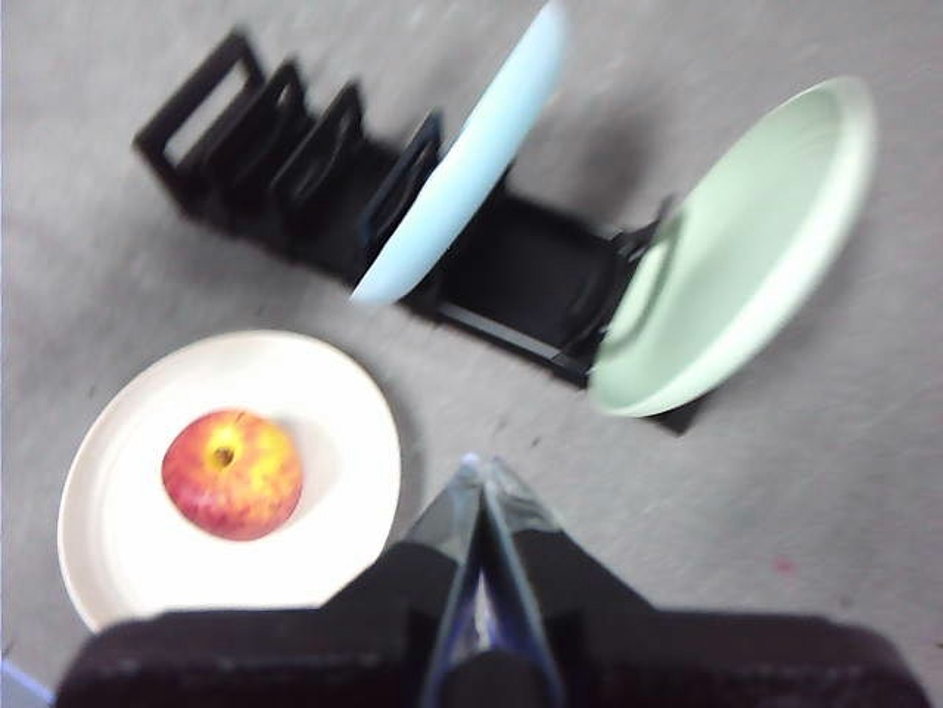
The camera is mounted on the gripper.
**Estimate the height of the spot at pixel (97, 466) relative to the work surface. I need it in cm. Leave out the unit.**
1.9

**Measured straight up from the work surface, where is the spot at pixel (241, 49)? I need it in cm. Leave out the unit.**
7.2

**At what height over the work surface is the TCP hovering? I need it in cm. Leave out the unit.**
27.6

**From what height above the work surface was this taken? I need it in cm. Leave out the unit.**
40.8

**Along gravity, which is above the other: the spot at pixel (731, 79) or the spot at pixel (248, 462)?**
spot at pixel (248, 462)

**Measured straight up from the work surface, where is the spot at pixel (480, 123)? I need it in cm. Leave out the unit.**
18.5

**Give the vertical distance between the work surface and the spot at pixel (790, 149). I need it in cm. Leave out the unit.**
11.8

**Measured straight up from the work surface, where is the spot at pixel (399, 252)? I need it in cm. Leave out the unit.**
14.0

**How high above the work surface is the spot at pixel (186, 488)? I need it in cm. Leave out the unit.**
6.8

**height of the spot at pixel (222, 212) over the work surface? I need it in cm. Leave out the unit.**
2.6

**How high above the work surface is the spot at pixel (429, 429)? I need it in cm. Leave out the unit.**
0.0

